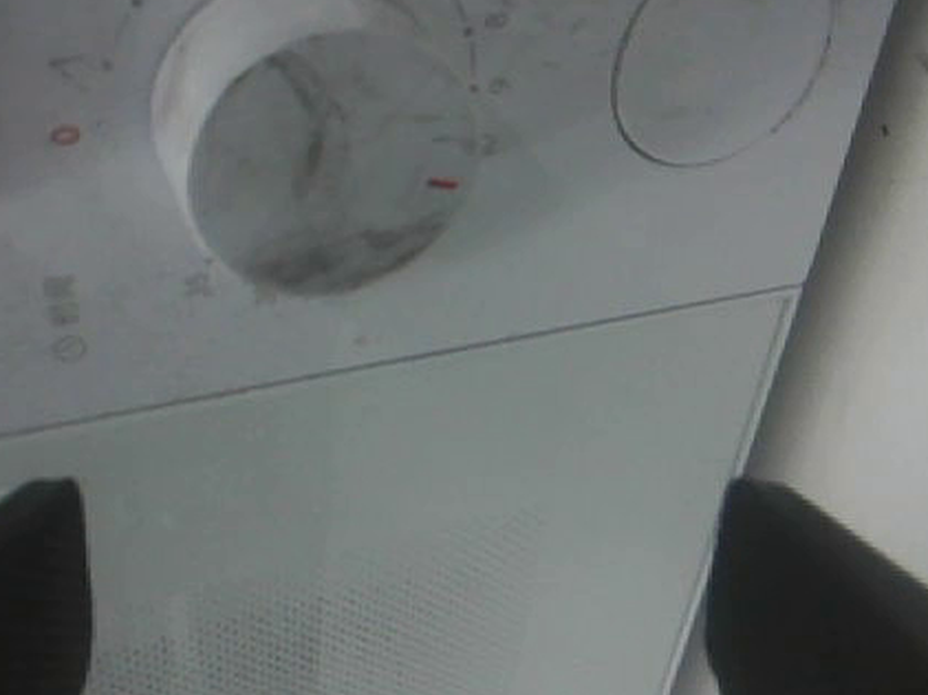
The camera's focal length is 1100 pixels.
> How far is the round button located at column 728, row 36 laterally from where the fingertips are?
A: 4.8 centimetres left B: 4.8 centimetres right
B: 4.8 centimetres right
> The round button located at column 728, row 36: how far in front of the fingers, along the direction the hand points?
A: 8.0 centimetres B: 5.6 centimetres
B: 5.6 centimetres
